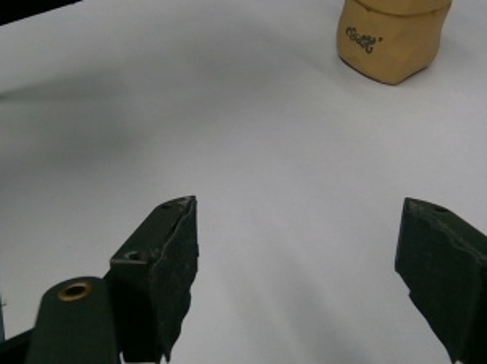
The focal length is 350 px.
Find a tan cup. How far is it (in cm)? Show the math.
Position in the image: (393, 38)
Opposite edges: (337, 42), (439, 42)
Span in the image = 439 - 337 = 102 px
True span: about 8.1 cm
Distance from the camera = focal length * true span / span in the image = 350 * 8.1 / 102 = 27.8 cm
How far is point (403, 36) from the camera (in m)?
0.260
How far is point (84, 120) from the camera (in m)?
0.307
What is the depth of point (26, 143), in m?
0.294
